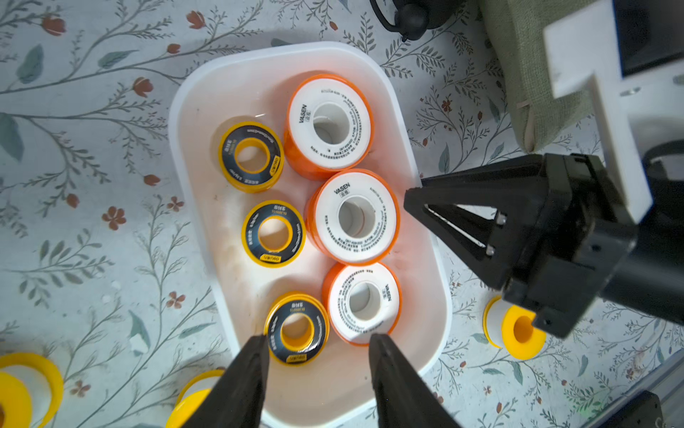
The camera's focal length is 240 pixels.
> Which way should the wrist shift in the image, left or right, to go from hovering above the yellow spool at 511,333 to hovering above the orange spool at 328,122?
Left
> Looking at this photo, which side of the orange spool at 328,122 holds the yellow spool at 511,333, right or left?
Right
